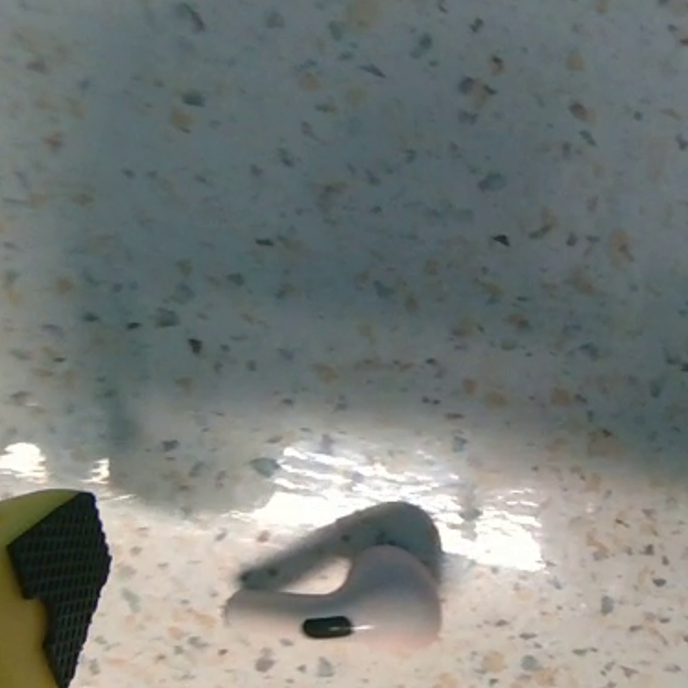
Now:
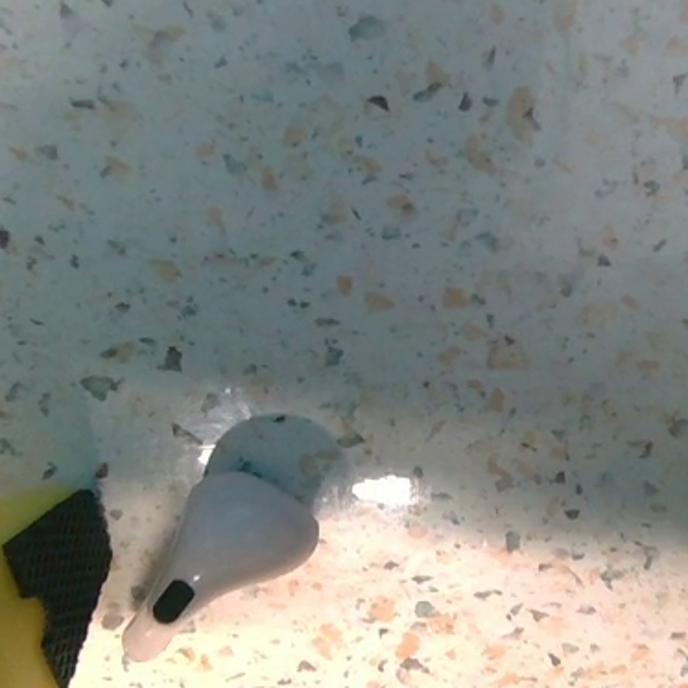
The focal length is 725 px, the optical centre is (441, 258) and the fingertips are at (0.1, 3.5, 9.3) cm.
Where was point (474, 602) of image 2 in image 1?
[573, 658]
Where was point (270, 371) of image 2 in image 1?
[405, 456]
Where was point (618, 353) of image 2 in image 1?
out of view
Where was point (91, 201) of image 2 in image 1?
[267, 318]
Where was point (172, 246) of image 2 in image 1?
[330, 354]
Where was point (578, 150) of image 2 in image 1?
[665, 277]
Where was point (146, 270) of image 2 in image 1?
[308, 373]
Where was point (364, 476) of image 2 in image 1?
[481, 545]
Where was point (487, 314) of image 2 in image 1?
[588, 411]
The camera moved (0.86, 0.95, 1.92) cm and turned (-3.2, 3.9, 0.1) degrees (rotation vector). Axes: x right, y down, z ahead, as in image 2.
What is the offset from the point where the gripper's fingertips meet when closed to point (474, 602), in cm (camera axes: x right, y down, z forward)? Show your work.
Match in image 1: (573, 658)
Lens distortion: small
With the camera's turn undone = (573, 658) rotated by (3.2, -3.9, -0.1) degrees = (520, 603)
Shift in x = 520 - 474 = 46 px
Pixels from centre = 520 - 441 = 79 px
Depth = (focal length * move right - pixels from centre * move ahead) / shift = (725 * 0.86 - 79 * 1.92) / 46 = (623.5 - 151.68) / 46 = 471.82 / 46 = 10.3 cm
Right of the camera = (x - centre x) * depth / focal length = (474 - 441) * 10.3 / 725 = 0.5 cm
Down from the camera = (y - centre y) * depth / focal length = (602 - 258) * 10.3 / 725 = 4.9 cm
From the fingertips = (right, down, depth) - fingertips = (0.5, 4.9, 10.3) - (0.1, 3.5, 9.3) = (0.4, 1.4, 1.0) cm
Between the fingers? maybe
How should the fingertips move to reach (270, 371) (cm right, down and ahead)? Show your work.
Match in image 1: (405, 456)
Lens distortion: small
With the camera's turn undone = (405, 456) rotated by (3.2, -3.9, -0.1) degrees = (356, 414)
Shift in x = 356 - 270 = 86 px
Pixels from centre = 356 - 441 = -85 px
Depth = (focal length * move right - pixels from centre * move ahead) / shift = (725 * 0.86 - (-85) * 1.92) / 86 = (623.5 - (-163.2)) / 86 = 786.7 / 86 = 9.1 cm
Right of the camera = (x - centre x) * depth / focal length = (270 - 441) * 9.1 / 725 = -2.1 cm
Down from the camera = (y - centre y) * depth / focal length = (371 - 258) * 9.1 / 725 = 1.4 cm
From the fingertips = (right, down, depth) - fingertips = (-2.1, 1.4, 9.1) - (0.1, 3.5, 9.3) = (-2.2, -2.1, -0.2) cm
Between the fingers? no
